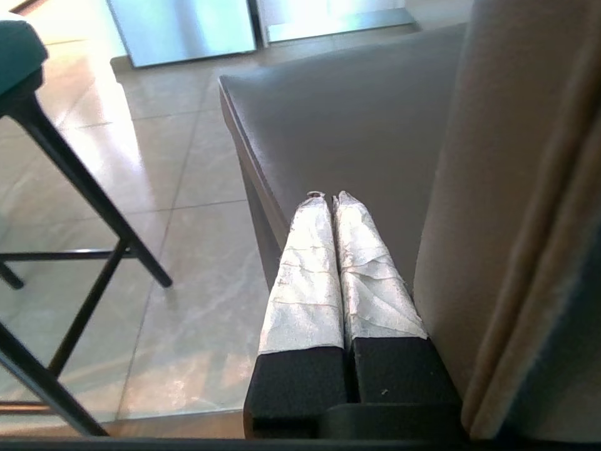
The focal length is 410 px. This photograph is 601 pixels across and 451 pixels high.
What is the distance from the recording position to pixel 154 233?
1095 millimetres

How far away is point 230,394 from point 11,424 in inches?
16.52

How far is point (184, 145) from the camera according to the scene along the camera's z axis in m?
1.424

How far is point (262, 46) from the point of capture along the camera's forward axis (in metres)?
2.002

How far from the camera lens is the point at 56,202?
125.9 cm

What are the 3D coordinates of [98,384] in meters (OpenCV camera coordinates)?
(-0.398, 0.313, 0.787)

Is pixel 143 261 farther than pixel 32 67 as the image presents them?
Yes

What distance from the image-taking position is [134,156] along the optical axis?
1.405 meters

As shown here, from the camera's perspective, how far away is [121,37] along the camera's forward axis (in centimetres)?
187.9

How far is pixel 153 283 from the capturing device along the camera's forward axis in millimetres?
966

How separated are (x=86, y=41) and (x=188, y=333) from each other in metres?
2.330

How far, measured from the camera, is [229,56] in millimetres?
1975

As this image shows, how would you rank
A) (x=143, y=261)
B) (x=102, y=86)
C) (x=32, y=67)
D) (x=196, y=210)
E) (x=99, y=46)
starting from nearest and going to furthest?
(x=32, y=67), (x=143, y=261), (x=196, y=210), (x=102, y=86), (x=99, y=46)

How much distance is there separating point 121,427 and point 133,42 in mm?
1753

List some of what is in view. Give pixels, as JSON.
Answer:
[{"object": "seat", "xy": [345, 126]}]

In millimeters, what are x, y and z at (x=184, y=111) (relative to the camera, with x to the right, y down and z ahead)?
(-460, -456, 1616)

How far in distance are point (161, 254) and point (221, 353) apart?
35.7 centimetres

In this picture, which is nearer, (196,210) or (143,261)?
(143,261)
